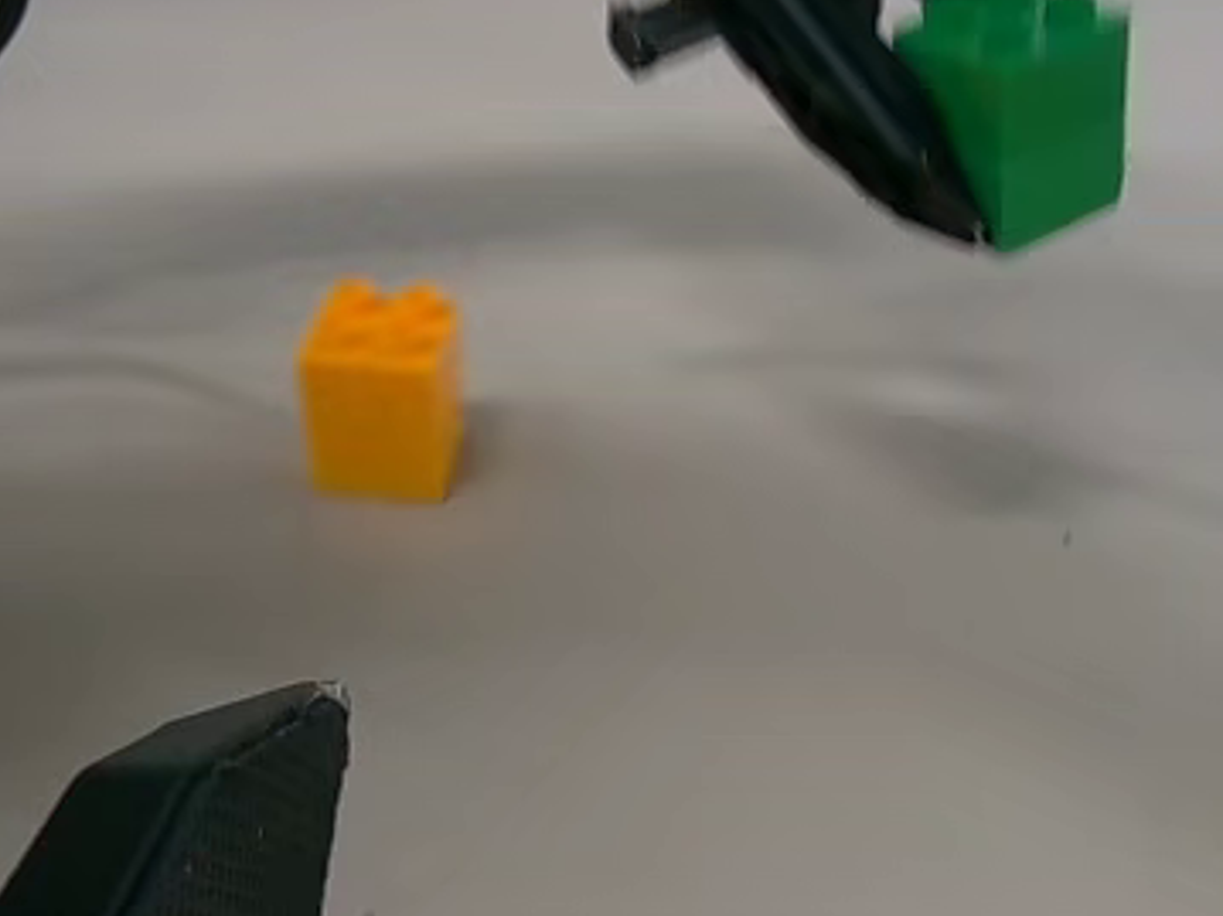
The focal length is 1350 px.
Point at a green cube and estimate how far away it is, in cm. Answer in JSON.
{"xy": [1016, 52], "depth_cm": 26.3}
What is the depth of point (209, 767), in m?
0.077
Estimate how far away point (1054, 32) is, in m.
0.268
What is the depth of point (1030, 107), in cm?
26.6
